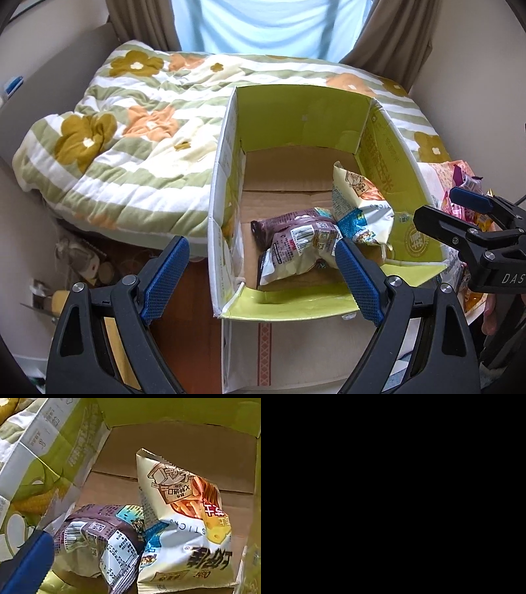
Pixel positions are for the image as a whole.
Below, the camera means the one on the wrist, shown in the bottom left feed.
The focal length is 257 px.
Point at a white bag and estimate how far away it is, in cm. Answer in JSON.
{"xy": [185, 531], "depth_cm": 18.6}
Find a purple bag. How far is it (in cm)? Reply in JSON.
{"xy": [97, 543], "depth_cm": 21.1}
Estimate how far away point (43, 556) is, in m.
0.097
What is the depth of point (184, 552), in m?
0.176
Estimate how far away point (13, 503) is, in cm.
24.5
